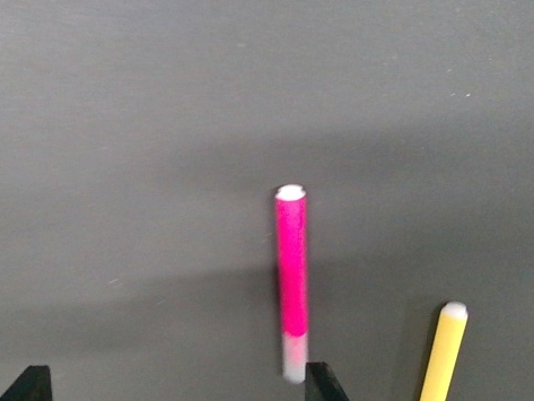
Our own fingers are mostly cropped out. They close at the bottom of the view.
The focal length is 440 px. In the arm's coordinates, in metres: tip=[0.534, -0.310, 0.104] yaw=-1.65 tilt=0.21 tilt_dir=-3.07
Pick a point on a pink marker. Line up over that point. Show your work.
Pink marker: at (290, 205)
Spot straight below the gripper: (185, 273)
Gap right in the image ≈ 0.062 m
Gap up in the image ≈ 0.045 m
Image right, in the arm's axes = (cos(yaw), sin(yaw)) = (cos(-1.65), sin(-1.65)) = (-0.079, -0.997)
Image up, in the arm's axes = (-sin(yaw), cos(yaw)) = (0.997, -0.079)
Move = gap right × image right + gap up × image up = 0.062 × (-0.079, -0.997) + 0.045 × (0.997, -0.079) = (0.040, -0.065) m
New position = tip + move = (0.534, -0.310) + (0.040, -0.065) = (0.574, -0.375) m
Length of the move = √(0.040² + (-0.065)²) = 0.076 m
Lined up already (within 0.02 m)? 0.076 ≥ 0.02, so no
